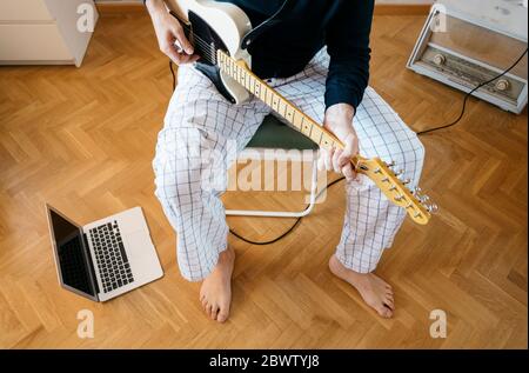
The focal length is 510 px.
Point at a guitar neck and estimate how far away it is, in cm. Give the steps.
Position in the image: (278, 102)
Edge pixels: (216, 54), (355, 162)
Size in pixels = √((355 - 216)² + (162 - 54)²) = 176 px
Actual size ≈ 43.7 cm
Depth = focal length × actual size / size in pixels = 510 × 43.7 / 176 = 126.6 cm
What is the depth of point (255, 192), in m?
1.852
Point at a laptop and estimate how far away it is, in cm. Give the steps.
Position in the image: (104, 254)
Edge pixels: (52, 245), (159, 261)
Size in pixels = √((159 - 52)² + (261 - 245)²) = 108 px
Actual size ≈ 35.3 cm
Depth = focal length × actual size / size in pixels = 510 × 35.3 / 108 = 166.7 cm
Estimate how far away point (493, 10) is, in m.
1.888
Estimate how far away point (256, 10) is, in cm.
128.5
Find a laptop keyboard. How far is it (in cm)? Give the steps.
Position in the image: (111, 257)
Edge pixels: (104, 224), (118, 287)
Size in pixels = √((118 - 104)² + (287 - 224)²) = 65 px
Actual size ≈ 21.5 cm
Depth = focal length × actual size / size in pixels = 510 × 21.5 / 65 = 168.7 cm
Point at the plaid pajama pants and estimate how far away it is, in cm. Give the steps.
Position in the image: (240, 122)
Edge pixels: (153, 162), (421, 170)
Size in pixels = √((421 - 153)² + (170 - 162)²) = 268 px
Actual size ≈ 70.5 cm
Depth = focal length × actual size / size in pixels = 510 × 70.5 / 268 = 134.2 cm
